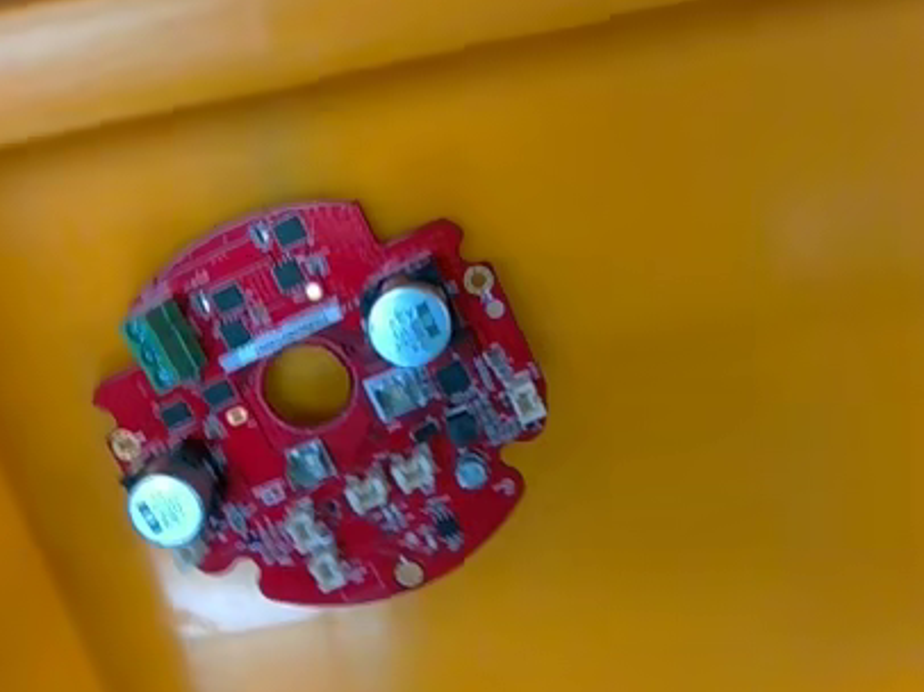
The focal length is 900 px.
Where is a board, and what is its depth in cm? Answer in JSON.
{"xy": [315, 401], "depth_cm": 19.3}
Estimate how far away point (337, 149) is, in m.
0.177
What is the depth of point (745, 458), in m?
0.217
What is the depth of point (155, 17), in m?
0.104
